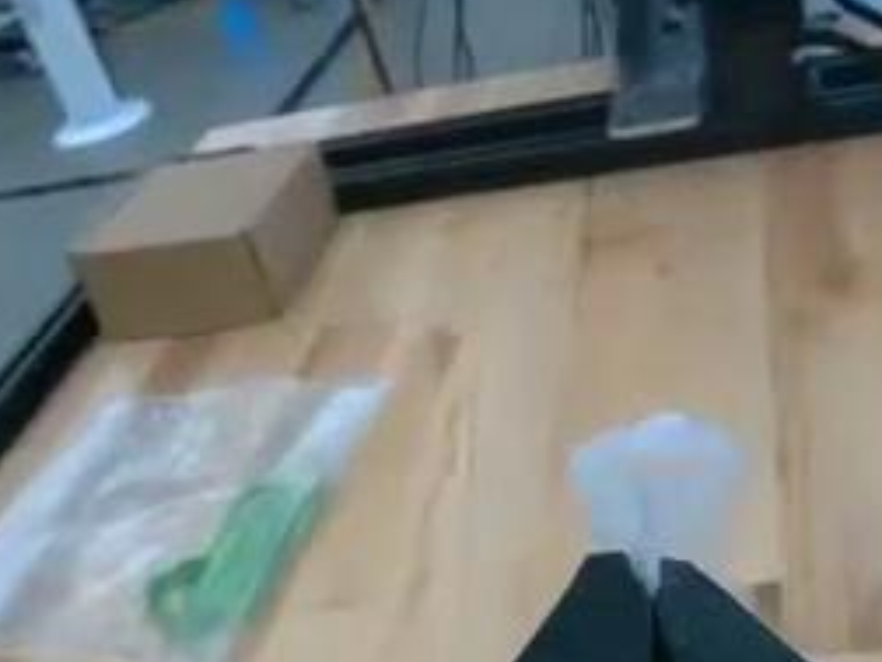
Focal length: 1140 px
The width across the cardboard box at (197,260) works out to 14.1cm.
